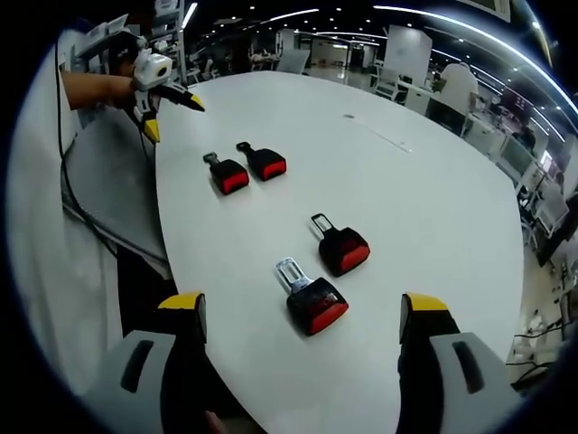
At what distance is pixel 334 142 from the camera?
474mm

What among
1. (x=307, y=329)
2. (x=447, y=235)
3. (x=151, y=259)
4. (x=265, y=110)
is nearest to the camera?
(x=307, y=329)

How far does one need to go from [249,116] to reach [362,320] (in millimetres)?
627

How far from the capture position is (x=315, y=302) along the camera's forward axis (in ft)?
0.578

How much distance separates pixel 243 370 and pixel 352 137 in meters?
0.579

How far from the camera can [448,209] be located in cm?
33.0

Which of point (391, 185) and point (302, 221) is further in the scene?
point (391, 185)

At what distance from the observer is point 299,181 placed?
350mm

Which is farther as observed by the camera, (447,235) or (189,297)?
(447,235)

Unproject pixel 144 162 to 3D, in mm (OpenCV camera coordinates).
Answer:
(-386, -141, 370)

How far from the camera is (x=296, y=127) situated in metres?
0.514

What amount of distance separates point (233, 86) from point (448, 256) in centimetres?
124.8

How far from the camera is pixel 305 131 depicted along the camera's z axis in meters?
0.504

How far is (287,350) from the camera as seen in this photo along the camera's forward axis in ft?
0.528

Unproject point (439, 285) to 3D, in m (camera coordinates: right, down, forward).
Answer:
(0.217, 0.102, 0.209)

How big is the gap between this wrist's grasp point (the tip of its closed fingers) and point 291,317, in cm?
7.7

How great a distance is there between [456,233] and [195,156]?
1.979 ft

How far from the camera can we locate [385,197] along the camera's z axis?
33.3 centimetres

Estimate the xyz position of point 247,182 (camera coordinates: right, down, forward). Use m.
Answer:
(-0.079, -0.059, 0.318)

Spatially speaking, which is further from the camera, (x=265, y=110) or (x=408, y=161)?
(x=265, y=110)

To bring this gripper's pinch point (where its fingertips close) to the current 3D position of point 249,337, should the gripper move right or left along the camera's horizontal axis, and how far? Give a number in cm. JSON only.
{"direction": "left", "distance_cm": 4.9}

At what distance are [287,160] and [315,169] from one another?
65 mm

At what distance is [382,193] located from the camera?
34.0 cm

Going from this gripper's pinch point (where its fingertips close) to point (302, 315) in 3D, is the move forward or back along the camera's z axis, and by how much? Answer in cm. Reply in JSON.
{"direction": "forward", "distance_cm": 4.6}

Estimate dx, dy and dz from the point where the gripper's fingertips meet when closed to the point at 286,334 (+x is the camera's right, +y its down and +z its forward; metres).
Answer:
(-0.011, 0.061, 0.048)

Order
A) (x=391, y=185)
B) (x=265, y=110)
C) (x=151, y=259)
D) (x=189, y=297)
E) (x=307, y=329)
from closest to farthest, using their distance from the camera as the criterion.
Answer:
(x=189, y=297), (x=307, y=329), (x=151, y=259), (x=391, y=185), (x=265, y=110)

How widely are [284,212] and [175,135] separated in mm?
488
